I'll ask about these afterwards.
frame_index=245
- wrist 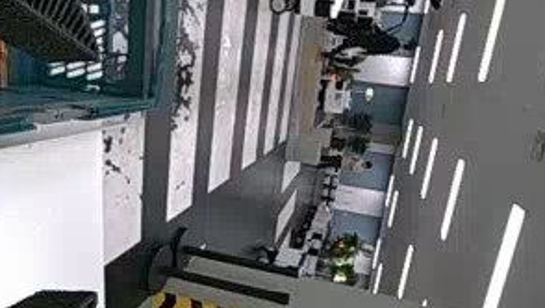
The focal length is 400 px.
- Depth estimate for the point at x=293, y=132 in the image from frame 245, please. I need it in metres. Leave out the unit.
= 6.89
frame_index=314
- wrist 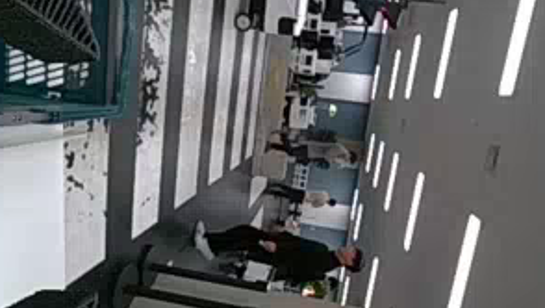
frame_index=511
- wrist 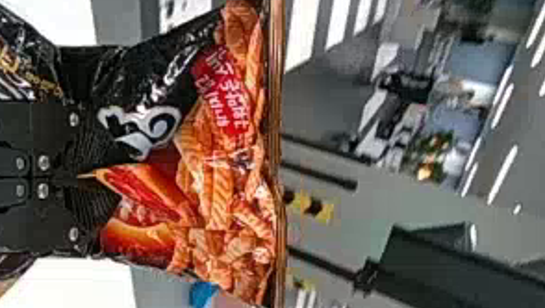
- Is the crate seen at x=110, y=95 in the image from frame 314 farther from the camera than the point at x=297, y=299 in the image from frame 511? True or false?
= false
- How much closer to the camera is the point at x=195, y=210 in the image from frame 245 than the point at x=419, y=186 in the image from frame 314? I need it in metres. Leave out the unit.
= 3.19
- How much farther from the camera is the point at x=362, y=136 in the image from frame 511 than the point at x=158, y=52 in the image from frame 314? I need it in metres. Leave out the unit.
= 5.03
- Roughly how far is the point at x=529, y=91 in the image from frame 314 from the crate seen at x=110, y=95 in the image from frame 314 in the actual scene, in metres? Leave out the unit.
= 3.78
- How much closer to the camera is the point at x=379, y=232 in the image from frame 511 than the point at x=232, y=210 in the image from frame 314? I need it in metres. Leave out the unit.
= 3.26
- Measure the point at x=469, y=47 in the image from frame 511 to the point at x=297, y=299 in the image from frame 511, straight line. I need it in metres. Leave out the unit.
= 10.26
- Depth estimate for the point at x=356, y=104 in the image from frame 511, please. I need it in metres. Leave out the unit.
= 6.21
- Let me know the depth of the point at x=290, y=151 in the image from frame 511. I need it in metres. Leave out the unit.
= 3.32
